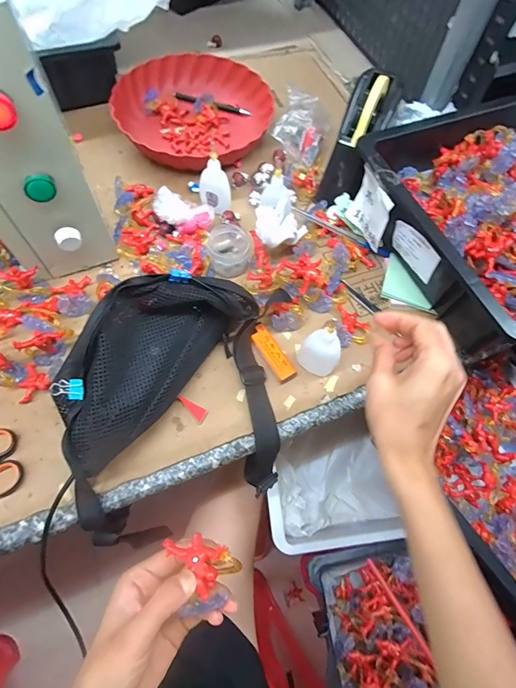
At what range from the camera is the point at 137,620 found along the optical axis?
26.1cm

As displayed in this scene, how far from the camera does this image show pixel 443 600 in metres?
0.25

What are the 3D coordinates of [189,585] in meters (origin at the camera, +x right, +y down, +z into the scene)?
(-0.050, 0.176, 0.277)

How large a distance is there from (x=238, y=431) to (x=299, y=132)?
484mm

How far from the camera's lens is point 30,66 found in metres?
0.29

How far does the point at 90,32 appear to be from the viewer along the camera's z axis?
563 mm

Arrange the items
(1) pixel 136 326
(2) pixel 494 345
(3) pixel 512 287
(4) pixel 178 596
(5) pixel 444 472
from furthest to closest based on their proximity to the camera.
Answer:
(5) pixel 444 472, (2) pixel 494 345, (3) pixel 512 287, (1) pixel 136 326, (4) pixel 178 596

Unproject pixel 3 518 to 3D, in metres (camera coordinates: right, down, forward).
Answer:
(-0.254, 0.174, 0.378)

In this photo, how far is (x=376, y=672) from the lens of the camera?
48.5cm

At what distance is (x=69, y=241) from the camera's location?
431mm

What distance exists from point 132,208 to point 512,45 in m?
0.57

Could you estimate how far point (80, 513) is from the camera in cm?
38.5

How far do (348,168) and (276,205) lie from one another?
12.0 cm

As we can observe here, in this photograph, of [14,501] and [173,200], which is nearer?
[14,501]

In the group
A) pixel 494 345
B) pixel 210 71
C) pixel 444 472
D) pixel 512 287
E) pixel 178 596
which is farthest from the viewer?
pixel 210 71

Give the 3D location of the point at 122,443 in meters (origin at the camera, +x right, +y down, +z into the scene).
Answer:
(-0.131, 0.096, 0.365)

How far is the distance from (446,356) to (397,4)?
685 mm

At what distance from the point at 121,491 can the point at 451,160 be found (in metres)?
0.60

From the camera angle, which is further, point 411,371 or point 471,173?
point 471,173

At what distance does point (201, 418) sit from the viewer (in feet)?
1.38

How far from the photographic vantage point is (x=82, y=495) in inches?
15.20

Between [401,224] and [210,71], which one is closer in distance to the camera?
[401,224]

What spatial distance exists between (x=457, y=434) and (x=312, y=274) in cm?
29.6
